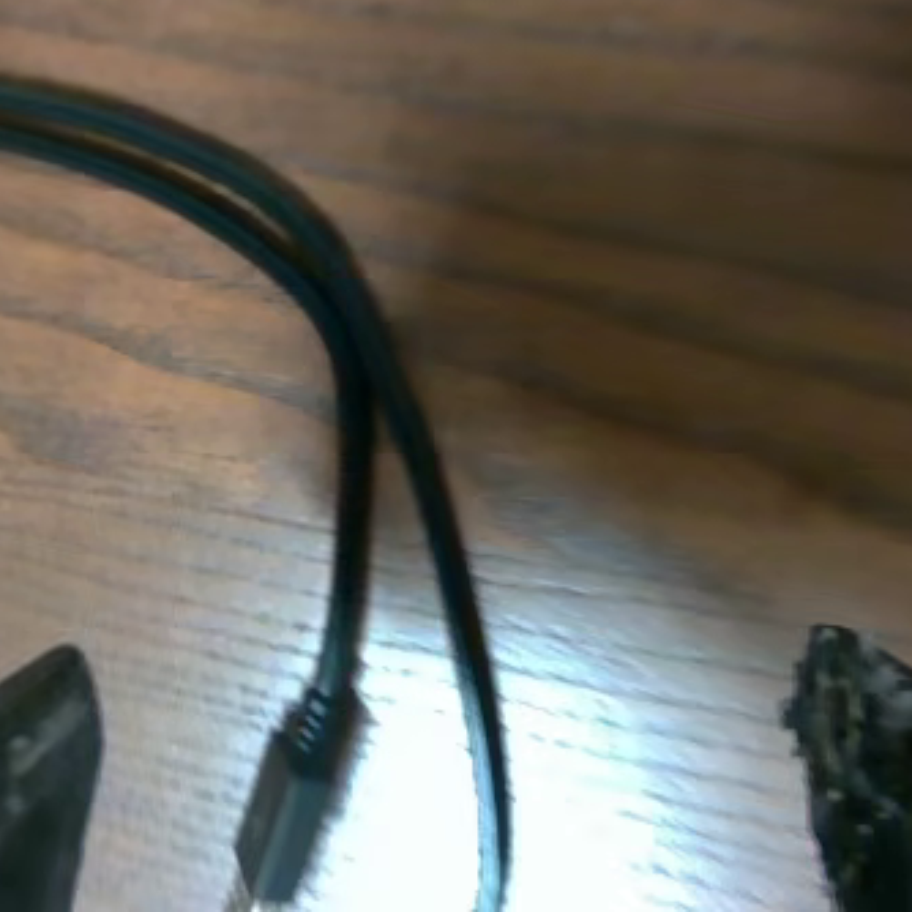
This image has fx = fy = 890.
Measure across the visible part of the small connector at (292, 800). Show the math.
True size ~ 1.3 cm
Endpoints: (256, 788), (328, 812)
Size in the image = sqrt((328 - 256)**2 + (812 - 788)**2) = 76 px
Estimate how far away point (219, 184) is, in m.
0.139
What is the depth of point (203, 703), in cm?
14.7
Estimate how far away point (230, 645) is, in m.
0.145
